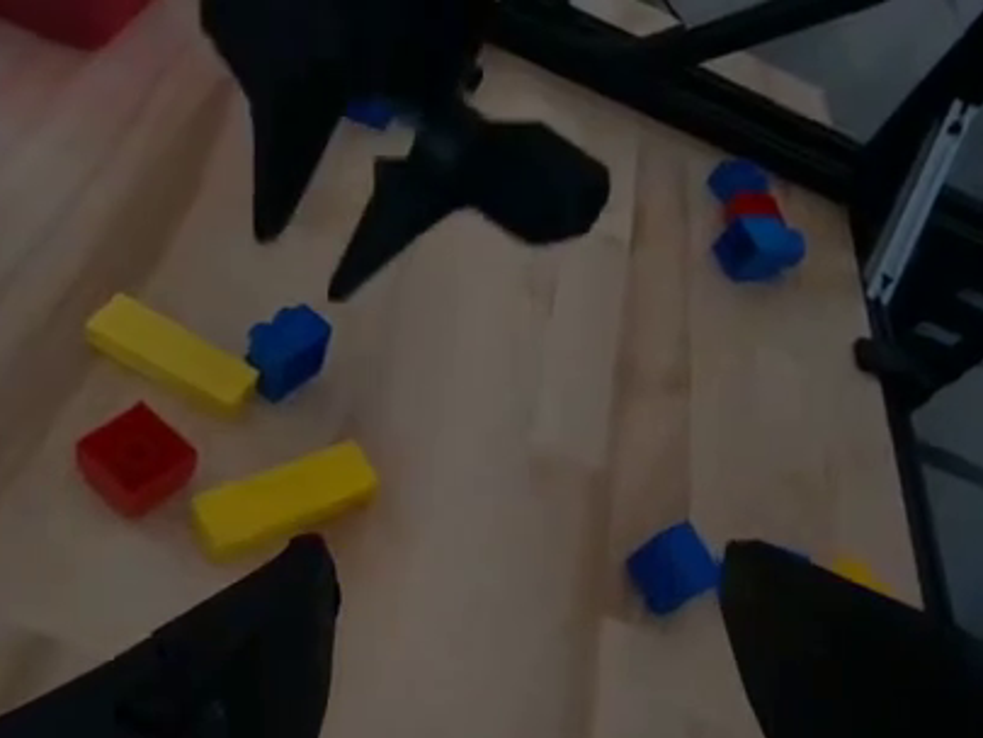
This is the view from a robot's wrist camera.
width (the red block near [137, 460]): 0.036 m
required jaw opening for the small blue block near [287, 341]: 0.036 m
